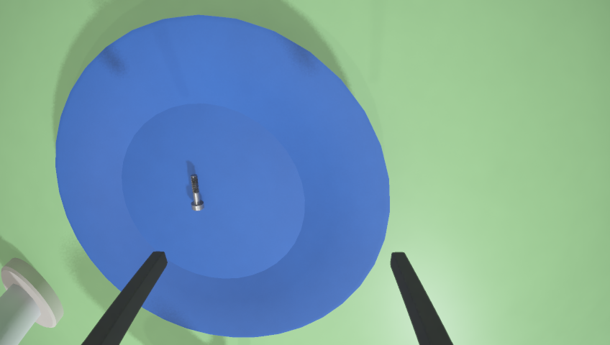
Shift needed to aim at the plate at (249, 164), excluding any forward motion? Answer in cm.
1.9 cm to the left / 1.6 cm up.

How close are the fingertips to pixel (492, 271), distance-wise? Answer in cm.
18.7 cm.

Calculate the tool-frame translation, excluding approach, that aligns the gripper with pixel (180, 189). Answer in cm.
6.3 cm to the left / 0.0 cm up.

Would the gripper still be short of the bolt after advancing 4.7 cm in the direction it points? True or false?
True.

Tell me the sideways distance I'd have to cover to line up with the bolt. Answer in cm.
5.1 cm to the left.

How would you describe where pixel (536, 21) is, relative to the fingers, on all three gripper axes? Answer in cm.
15.1 cm to the right / 10.9 cm up / 6.3 cm forward.

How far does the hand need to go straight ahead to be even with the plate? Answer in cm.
6.5 cm.

